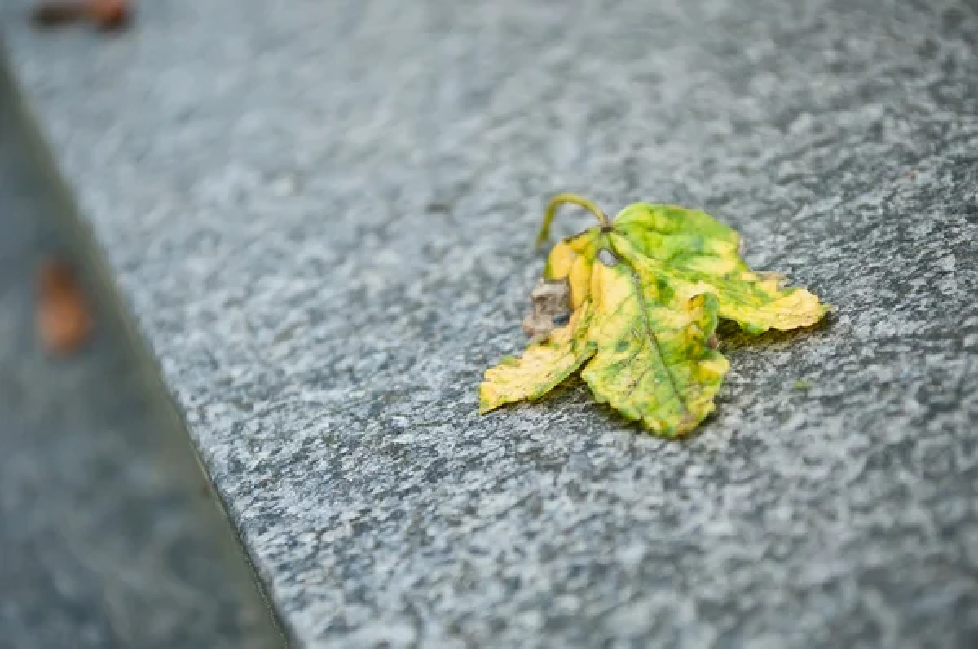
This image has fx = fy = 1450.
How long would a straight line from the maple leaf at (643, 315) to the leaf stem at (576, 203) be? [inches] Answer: 1.4
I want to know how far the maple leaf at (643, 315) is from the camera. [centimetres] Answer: 26.4
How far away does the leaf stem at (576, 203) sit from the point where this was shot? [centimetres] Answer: 29.0
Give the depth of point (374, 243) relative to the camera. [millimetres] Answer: 342
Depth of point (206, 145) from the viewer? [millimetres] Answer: 404
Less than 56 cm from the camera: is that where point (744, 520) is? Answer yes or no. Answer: yes
